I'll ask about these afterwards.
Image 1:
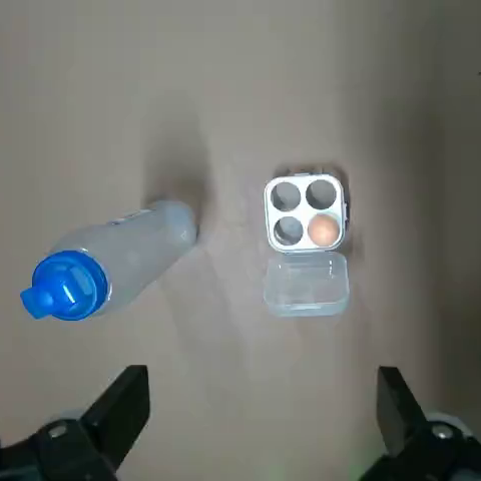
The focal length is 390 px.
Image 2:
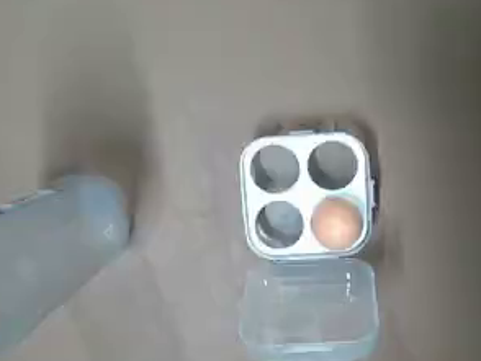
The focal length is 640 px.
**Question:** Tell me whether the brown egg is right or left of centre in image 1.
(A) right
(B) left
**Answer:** (A)

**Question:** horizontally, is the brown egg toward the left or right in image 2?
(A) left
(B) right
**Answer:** (B)

